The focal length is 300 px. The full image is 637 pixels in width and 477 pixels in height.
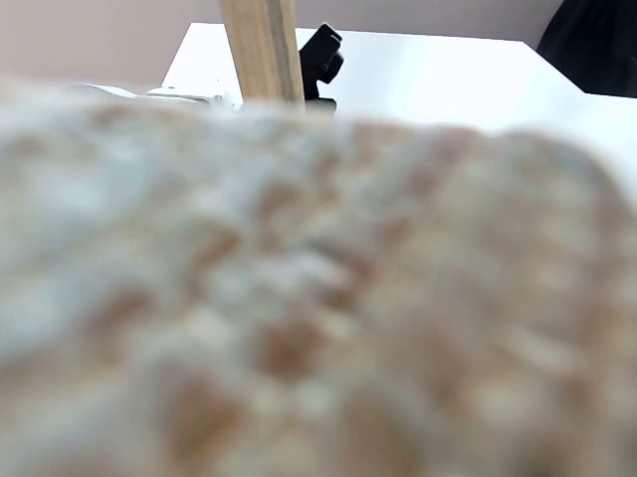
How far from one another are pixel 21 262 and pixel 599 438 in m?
0.152

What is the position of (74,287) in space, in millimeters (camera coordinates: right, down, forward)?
(-56, 8, 72)

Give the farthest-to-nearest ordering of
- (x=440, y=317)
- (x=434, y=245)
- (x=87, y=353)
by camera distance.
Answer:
(x=434, y=245) → (x=440, y=317) → (x=87, y=353)

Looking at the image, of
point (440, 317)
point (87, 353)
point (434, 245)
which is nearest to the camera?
point (87, 353)

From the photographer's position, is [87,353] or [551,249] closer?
[87,353]

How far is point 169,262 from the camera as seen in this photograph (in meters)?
0.080

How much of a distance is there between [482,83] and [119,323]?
662mm

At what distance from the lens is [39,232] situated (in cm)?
8.3

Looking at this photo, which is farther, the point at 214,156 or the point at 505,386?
the point at 214,156

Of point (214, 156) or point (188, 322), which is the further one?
point (214, 156)

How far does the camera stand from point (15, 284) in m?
0.072

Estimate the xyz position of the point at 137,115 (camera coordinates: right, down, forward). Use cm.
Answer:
(-7.3, -6.0, 12.9)

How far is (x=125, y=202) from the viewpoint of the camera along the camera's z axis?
9.7cm

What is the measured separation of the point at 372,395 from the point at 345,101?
19.64 inches

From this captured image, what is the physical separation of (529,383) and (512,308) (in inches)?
1.14

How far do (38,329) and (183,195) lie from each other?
0.055 metres

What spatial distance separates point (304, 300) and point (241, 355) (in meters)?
0.020

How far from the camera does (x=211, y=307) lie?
0.248ft

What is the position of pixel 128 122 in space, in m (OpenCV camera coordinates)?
(-0.076, -0.056, 0.127)

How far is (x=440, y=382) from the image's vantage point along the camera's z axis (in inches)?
2.58

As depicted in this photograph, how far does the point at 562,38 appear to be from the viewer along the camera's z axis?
40.87 inches

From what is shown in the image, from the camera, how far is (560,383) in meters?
0.082

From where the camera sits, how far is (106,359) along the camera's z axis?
0.061 meters
